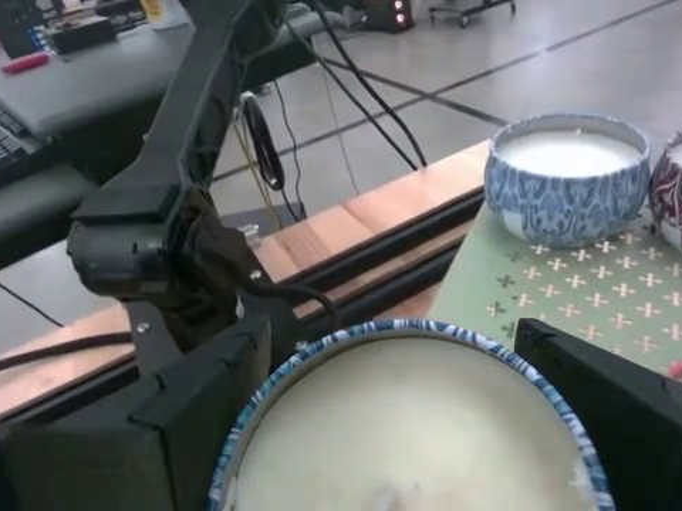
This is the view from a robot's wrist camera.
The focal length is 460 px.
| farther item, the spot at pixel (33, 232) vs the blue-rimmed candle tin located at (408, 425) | spot at pixel (33, 232) |
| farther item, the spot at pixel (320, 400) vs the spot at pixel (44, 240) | spot at pixel (44, 240) |
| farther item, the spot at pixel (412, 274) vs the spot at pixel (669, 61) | spot at pixel (669, 61) |
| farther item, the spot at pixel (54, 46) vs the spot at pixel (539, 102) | spot at pixel (539, 102) |
